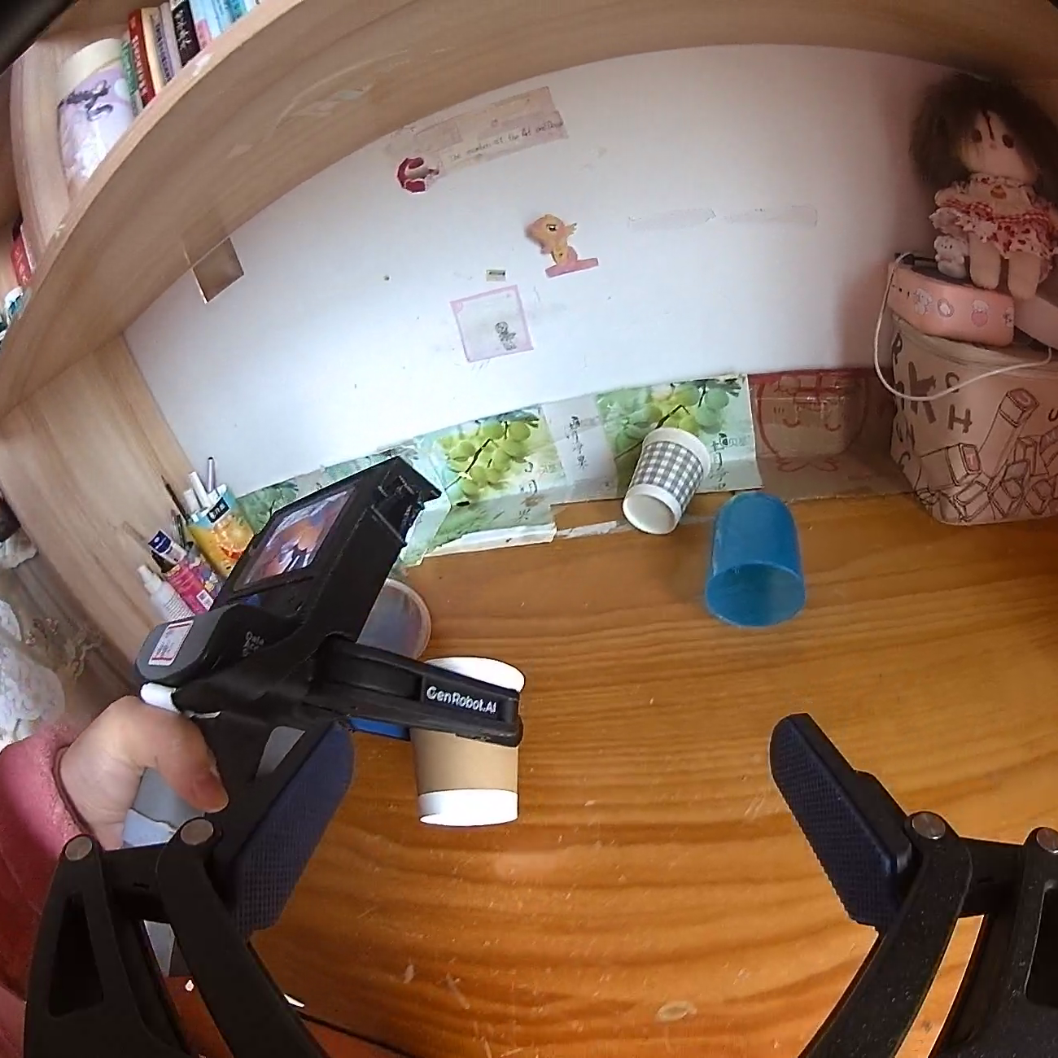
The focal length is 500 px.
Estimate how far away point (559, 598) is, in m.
0.434
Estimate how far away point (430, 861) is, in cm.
27.9
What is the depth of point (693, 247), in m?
0.373
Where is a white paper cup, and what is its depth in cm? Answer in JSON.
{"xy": [671, 468], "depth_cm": 43.8}
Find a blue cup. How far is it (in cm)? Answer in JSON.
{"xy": [758, 582], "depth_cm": 37.2}
